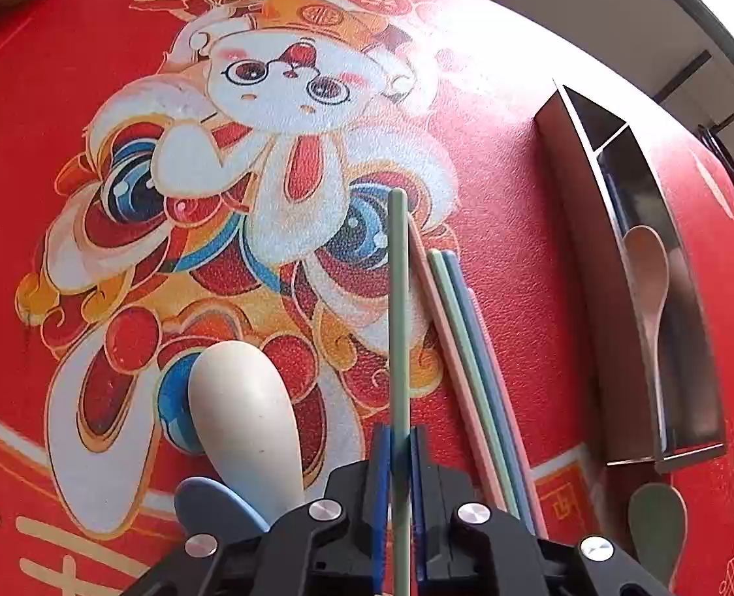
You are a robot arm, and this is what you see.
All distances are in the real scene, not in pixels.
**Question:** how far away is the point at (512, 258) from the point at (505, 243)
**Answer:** 0.010 metres or so.

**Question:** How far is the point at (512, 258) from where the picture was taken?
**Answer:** Its depth is about 0.213 metres.

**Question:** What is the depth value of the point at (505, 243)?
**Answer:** Looks like 0.215 metres.

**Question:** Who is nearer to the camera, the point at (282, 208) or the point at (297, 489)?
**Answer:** Looks like the point at (297, 489).

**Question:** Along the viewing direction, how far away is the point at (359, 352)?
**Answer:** About 0.165 metres.

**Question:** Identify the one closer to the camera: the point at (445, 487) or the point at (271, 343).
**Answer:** The point at (445, 487) is closer to the camera.

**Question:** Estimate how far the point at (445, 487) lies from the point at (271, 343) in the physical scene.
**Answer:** 0.093 metres or so.

